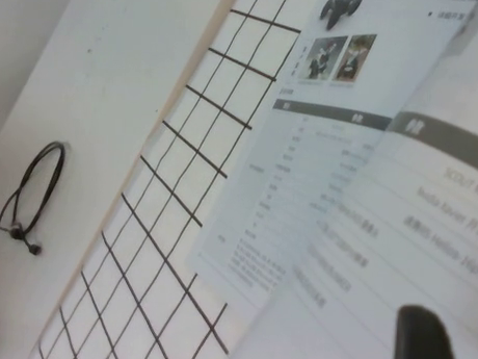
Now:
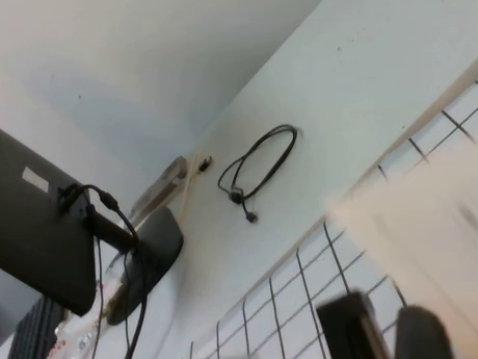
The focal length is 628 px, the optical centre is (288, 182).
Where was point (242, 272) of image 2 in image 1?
[34, 309]
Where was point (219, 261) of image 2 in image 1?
[12, 306]
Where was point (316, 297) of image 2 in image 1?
[105, 309]
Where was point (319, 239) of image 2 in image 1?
[99, 250]
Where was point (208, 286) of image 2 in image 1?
[4, 337]
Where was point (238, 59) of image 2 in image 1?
out of view
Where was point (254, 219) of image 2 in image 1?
[37, 250]
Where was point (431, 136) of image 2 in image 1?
[181, 114]
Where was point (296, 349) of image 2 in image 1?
out of view
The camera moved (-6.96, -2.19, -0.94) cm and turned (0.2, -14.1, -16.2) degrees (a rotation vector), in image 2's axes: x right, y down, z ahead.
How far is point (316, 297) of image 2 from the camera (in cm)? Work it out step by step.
Match in image 1: (105, 309)
Lens distortion: small
Without the rotation = (105, 309) rotated by (-0.2, 14.1, 16.2) degrees = (236, 273)
Disparity in x = 236 - 316 = -80 px
Pixels from centre = 236 - 288 = -52 px
Depth = (focal length × move right - pixels from centre × move ahead) / disparity = (628 × (-6.96) - (-52) × (-0.94)) / (-80) = (-4370.88 - 48.88) / (-80) = -4419.76 / (-80) = 55.2 cm
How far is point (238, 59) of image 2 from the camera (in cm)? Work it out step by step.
Match in image 1: out of view, so can't triangulate
Depth by eye ≈ 120.9 cm
